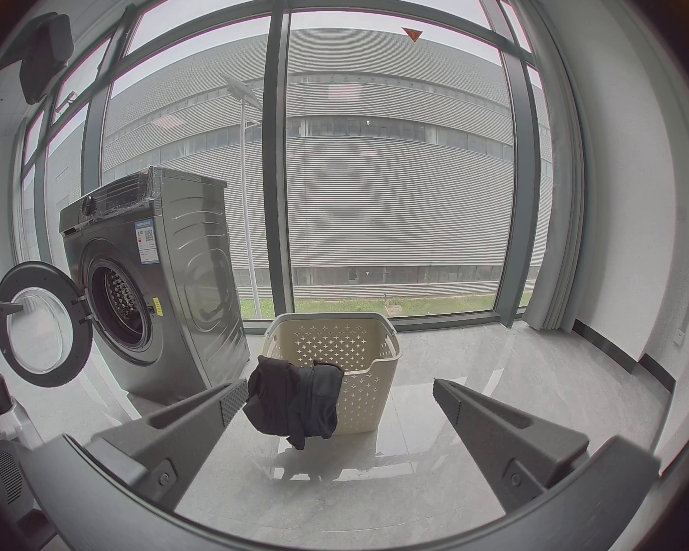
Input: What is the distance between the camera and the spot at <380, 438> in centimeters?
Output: 55.4 centimeters
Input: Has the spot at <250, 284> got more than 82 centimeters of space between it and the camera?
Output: yes
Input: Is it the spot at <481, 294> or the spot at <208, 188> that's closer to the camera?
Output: the spot at <208, 188>
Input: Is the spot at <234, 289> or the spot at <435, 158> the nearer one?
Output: the spot at <234, 289>
